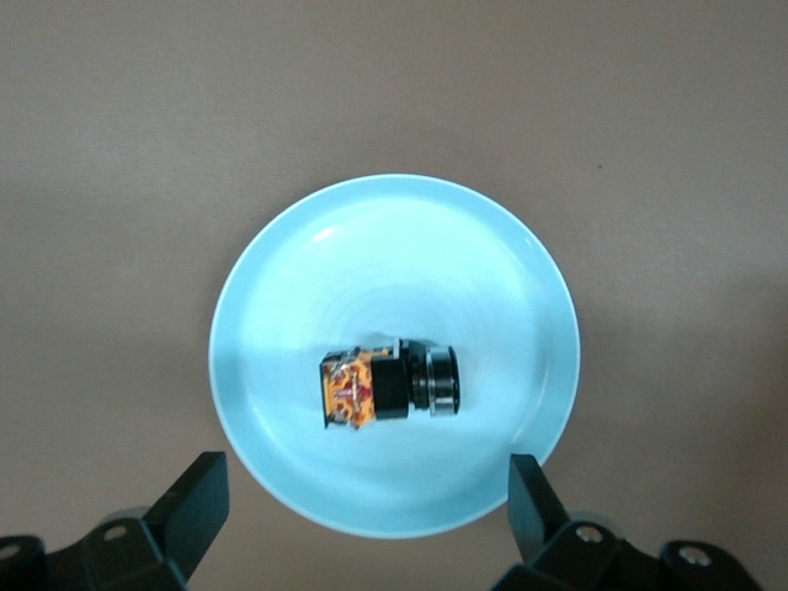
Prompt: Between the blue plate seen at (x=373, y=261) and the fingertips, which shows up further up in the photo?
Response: The blue plate seen at (x=373, y=261)

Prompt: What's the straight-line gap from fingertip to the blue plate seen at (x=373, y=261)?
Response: Approx. 11.8 centimeters

